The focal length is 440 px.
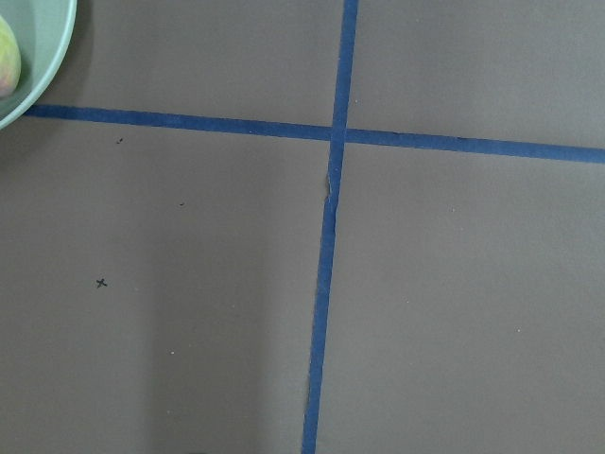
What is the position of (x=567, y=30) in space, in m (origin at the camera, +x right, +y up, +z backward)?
(0.195, 0.143, -0.319)

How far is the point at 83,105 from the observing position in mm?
331

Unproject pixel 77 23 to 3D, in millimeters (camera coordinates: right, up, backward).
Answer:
(-171, 153, -329)

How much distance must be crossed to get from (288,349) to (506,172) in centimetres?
21.1

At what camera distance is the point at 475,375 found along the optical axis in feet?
1.086

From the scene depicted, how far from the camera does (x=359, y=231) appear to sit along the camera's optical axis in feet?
1.080

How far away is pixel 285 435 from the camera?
13.27 inches

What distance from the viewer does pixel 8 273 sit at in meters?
0.338

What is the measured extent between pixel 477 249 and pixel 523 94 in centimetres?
11.9

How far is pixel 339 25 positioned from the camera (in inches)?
12.73

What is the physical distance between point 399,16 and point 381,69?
0.041m

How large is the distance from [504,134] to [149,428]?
1.154 ft

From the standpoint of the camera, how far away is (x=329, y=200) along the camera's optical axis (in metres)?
0.329

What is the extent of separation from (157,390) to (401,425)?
190 mm

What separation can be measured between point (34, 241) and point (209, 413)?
190 millimetres

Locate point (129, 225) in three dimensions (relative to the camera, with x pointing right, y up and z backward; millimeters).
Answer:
(-133, 0, -334)

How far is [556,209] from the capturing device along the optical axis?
324mm

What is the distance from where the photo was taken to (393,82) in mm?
324
